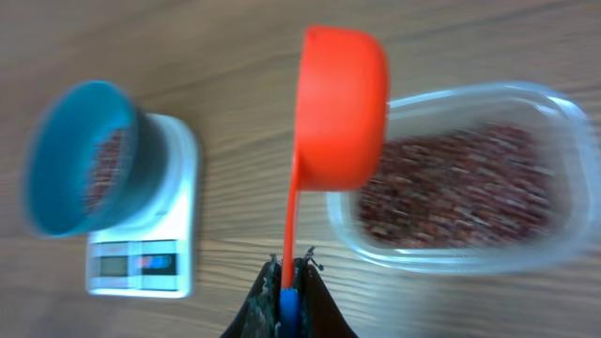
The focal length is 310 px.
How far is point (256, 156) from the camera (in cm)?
34.8
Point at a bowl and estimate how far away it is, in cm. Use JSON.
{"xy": [95, 109], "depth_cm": 36.5}
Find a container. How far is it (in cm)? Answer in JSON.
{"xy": [522, 103], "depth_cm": 19.8}
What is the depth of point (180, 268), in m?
0.328
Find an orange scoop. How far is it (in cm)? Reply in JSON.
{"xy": [343, 76], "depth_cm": 9.9}
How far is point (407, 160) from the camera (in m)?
0.253
